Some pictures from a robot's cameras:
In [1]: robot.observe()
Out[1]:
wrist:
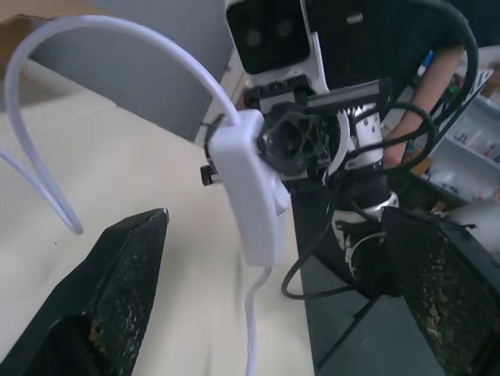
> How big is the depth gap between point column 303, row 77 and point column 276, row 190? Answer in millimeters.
Around 53 millimetres, I think.
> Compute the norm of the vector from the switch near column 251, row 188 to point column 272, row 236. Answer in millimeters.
About 22 millimetres apart.
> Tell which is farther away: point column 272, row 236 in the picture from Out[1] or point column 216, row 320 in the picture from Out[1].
Point column 216, row 320 in the picture from Out[1], by depth.
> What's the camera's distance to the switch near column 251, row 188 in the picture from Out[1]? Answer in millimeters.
That's 100 millimetres.
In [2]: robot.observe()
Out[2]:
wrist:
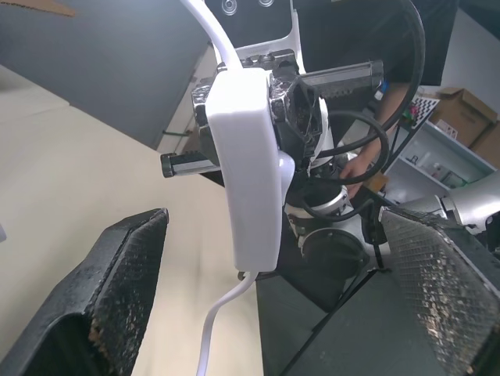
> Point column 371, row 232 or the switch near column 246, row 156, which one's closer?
Going with the switch near column 246, row 156.
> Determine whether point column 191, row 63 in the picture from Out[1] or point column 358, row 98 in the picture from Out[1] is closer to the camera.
Point column 191, row 63 in the picture from Out[1], by the look of it.
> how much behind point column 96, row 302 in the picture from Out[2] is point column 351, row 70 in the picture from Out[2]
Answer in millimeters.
It's 79 millimetres deeper.
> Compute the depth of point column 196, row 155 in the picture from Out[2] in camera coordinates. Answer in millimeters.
The depth is 158 millimetres.
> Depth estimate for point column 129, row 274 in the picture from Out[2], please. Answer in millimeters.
Somewhere near 70 millimetres.
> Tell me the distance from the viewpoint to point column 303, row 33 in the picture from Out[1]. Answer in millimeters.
It's roughly 159 millimetres from the lens.
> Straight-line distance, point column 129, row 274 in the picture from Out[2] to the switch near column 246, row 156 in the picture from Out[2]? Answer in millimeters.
Just about 38 millimetres.
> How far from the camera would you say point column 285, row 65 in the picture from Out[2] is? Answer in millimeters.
Approximately 135 millimetres.
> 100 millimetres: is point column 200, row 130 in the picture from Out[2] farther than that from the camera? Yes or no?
No
